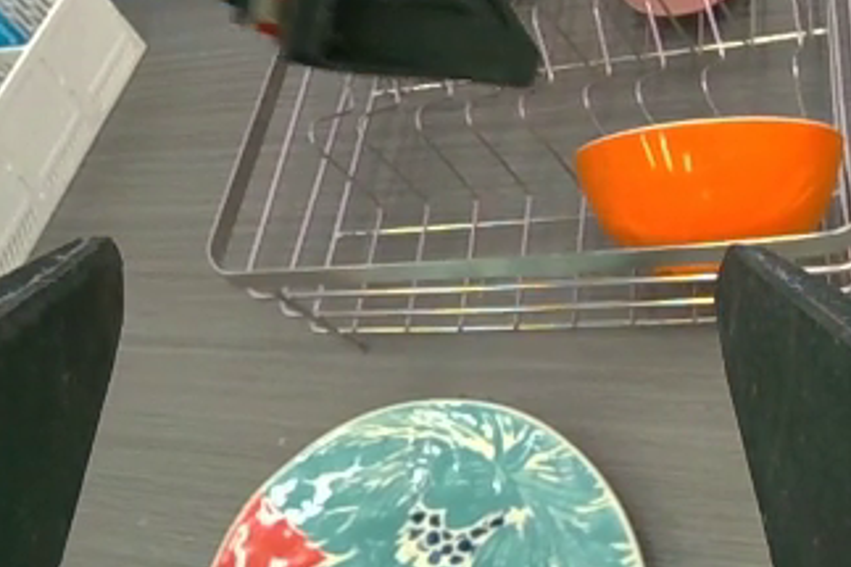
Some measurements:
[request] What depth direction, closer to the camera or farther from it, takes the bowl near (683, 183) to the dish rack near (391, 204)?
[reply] farther
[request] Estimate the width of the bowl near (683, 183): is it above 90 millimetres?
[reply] no
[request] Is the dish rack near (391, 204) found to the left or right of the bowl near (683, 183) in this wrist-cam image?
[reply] left
